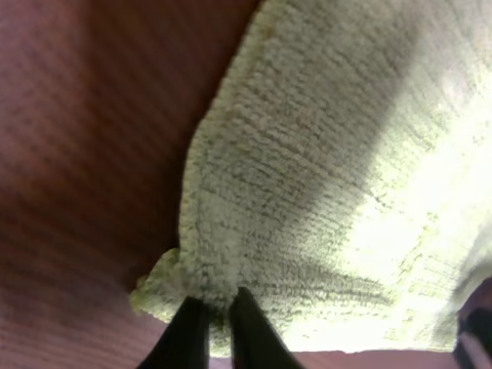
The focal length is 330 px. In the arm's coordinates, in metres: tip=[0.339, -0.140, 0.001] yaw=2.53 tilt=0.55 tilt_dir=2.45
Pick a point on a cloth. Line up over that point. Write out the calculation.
Cloth: pixel (360, 201)
Going straight down, the gripper lands at: (207, 299)
Error right in the image ≈ 0.067 m
Error up in the image ≈ 0.010 m
Image right, in the arm's axes = (cos(yaw), sin(yaw)) = (cos(2.53), sin(2.53)) = (-0.819, 0.574)
Image up, in the arm's axes = (-sin(yaw), cos(yaw)) = (-0.574, -0.819)
Move = error right × image right + error up × image up = 0.067 × (-0.819, 0.574) + 0.010 × (-0.574, -0.819) = (-0.061, 0.030) m
New position = tip + move = (0.339, -0.140) + (-0.061, 0.030) = (0.278, -0.110) m
Length of the move = √((-0.061)² + 0.030²) = 0.068 m
Lined up before moving (within 0.02 m)? 0.068 ≥ 0.02, so no
